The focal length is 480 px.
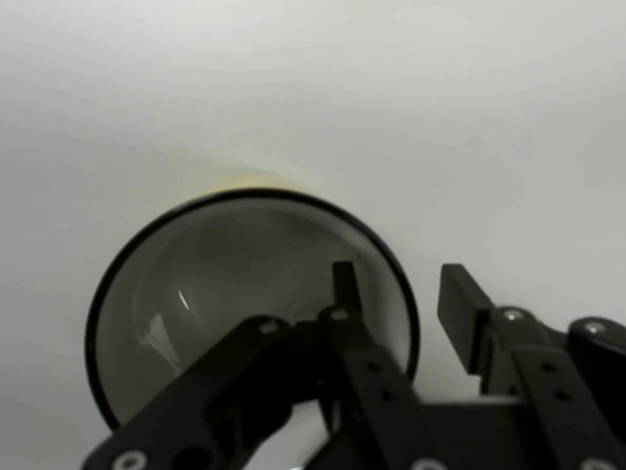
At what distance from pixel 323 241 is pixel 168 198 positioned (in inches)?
2.61

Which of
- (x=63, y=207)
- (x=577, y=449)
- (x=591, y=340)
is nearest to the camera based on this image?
(x=577, y=449)

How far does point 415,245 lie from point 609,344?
0.108m

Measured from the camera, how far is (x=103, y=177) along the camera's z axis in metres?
0.193

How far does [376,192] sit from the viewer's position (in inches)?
8.18

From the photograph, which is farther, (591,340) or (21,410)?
(21,410)

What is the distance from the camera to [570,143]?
0.698ft

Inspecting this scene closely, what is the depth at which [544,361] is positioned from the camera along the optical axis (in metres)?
0.099

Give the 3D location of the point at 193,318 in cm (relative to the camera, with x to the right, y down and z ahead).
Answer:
(-4.9, 3.4, 19.7)

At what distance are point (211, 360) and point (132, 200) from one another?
0.111m

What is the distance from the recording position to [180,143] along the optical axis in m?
0.193

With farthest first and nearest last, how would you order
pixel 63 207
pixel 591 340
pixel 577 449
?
pixel 63 207 → pixel 591 340 → pixel 577 449

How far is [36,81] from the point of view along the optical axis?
7.13 inches

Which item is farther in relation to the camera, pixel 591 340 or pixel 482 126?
pixel 482 126

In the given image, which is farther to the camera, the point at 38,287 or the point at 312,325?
the point at 38,287

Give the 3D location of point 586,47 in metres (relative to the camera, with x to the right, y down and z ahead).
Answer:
(0.116, -0.079, 0.203)

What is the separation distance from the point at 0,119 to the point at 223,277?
0.103 m

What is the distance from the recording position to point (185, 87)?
7.40 inches

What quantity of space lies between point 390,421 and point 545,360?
4.1 centimetres

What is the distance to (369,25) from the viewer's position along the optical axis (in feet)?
0.625

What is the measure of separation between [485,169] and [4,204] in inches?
7.88

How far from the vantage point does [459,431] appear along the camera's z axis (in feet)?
0.287

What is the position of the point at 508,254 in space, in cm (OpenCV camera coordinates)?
(9.1, 0.9, 22.3)
